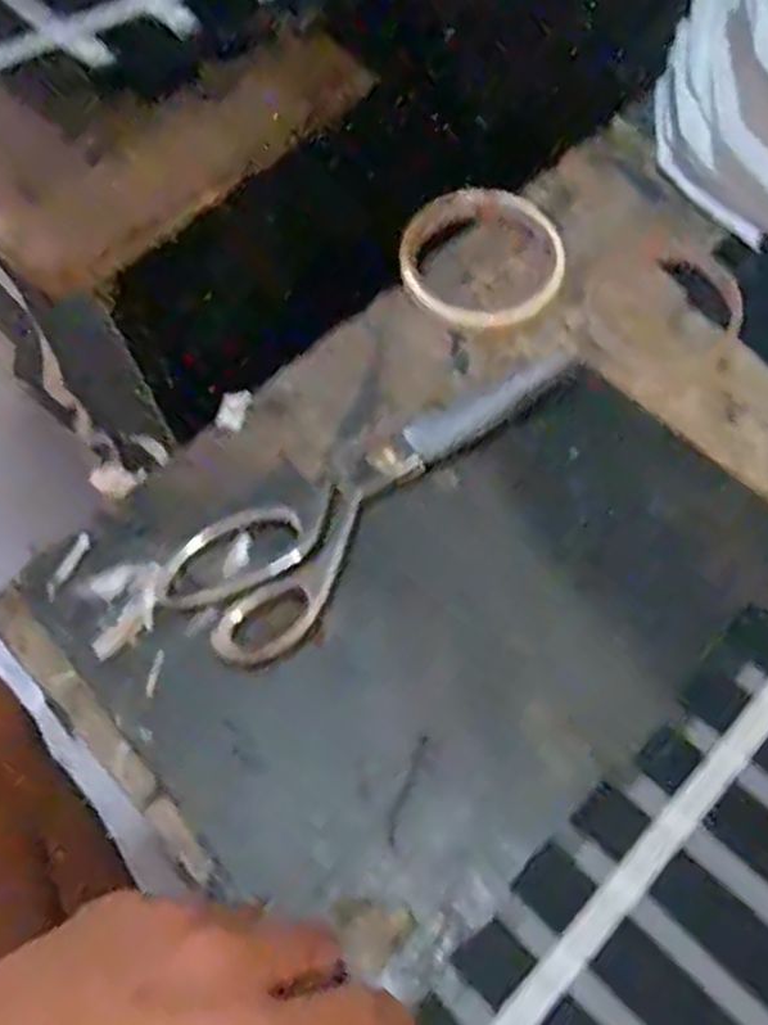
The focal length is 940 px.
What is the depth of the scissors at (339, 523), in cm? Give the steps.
Edge pixels: (237, 667), (551, 353)
True size across the line of sight ~ 21.7 cm
Size in pixels = sqrt((551 - 237)**2 + (667 - 353)**2) = 444 px
Depth = focal length * true size / size in pixels = 940 * 21.7 / 444 = 45.9 cm
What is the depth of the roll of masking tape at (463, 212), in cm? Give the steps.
Edge pixels: (398, 259), (566, 259)
True size across the line of sight ~ 9.1 cm
Size in pixels = 566 - 398 = 168 px
Depth = focal length * true size / size in pixels = 940 * 9.1 / 168 = 50.9 cm
